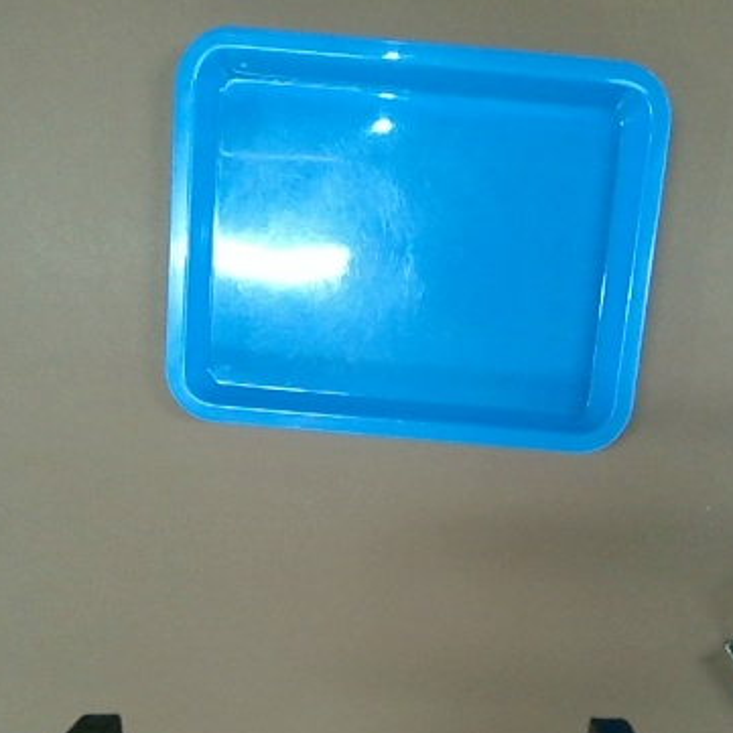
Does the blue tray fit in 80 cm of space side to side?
yes
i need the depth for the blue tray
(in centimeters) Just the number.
56.5
